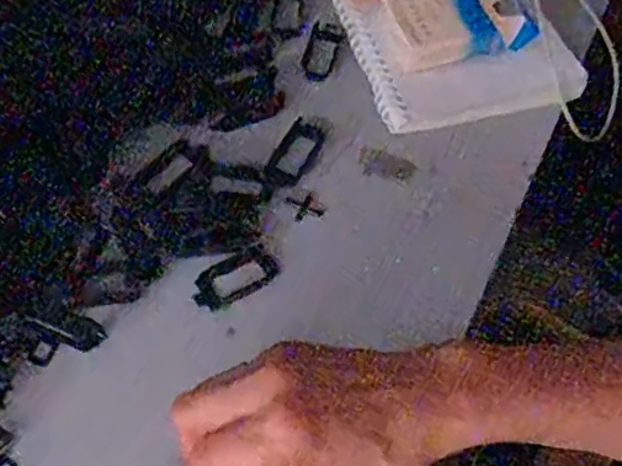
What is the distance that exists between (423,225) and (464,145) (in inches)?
2.66

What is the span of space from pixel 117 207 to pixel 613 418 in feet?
0.998

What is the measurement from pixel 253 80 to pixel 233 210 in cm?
10.2

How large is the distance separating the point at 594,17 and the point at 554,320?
0.251 m

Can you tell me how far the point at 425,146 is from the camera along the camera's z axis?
1.500 ft

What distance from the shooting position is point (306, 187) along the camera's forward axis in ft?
1.423

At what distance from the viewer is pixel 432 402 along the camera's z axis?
31.7 centimetres

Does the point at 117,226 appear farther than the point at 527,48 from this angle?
No

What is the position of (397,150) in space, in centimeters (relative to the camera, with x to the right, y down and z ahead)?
(5.7, -5.4, 45.5)

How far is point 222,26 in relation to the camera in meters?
0.501

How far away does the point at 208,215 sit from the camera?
0.427 m

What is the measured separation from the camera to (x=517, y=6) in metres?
0.472

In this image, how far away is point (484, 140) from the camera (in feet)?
1.529

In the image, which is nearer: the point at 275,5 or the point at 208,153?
the point at 208,153

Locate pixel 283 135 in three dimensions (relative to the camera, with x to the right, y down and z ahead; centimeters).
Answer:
(-1.8, -6.4, 45.2)

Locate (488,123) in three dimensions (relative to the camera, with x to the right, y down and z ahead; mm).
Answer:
(120, -74, 471)

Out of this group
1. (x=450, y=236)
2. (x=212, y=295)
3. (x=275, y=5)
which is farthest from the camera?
(x=275, y=5)

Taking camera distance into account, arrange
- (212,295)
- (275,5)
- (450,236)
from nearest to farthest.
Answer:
(212,295) → (450,236) → (275,5)

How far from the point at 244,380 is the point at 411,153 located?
0.213 metres

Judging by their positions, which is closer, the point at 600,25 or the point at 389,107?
the point at 389,107

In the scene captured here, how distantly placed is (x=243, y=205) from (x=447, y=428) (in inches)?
7.39

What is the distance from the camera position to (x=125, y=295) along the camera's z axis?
0.403 metres

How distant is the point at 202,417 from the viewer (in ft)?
0.998
